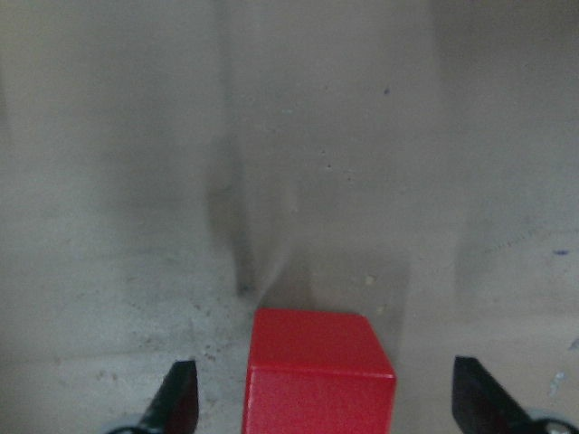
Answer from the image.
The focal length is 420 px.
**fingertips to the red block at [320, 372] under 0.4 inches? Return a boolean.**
False

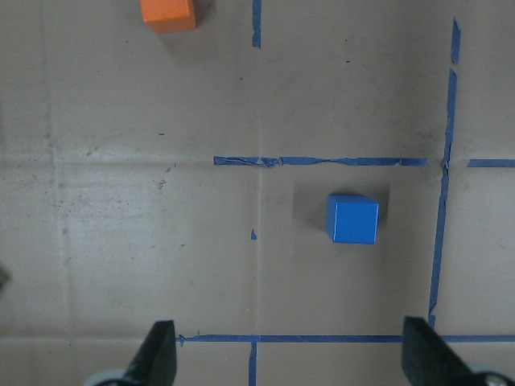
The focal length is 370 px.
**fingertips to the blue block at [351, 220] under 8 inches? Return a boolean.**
False

